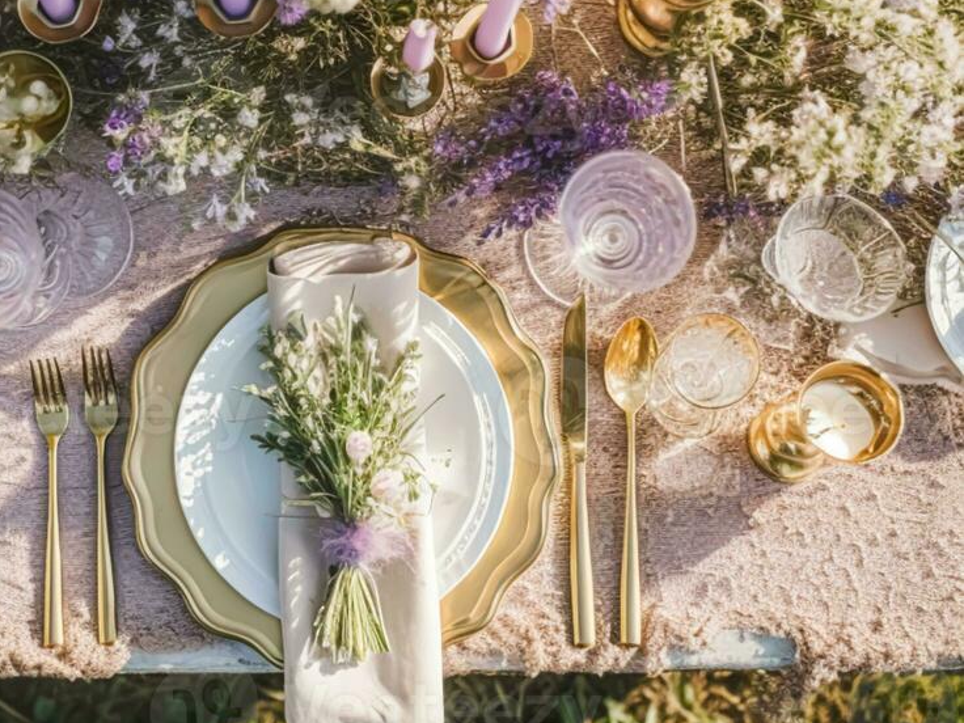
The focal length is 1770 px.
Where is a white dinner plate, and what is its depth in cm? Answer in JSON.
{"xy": [254, 476], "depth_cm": 132.2}
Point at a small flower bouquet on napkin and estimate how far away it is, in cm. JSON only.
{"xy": [347, 460], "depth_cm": 125.3}
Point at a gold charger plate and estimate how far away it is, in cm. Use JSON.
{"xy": [197, 337], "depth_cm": 133.6}
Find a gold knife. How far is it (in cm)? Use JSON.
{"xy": [576, 460], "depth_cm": 133.2}
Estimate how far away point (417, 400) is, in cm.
132.8
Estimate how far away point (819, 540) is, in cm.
134.7
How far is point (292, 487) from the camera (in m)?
1.297
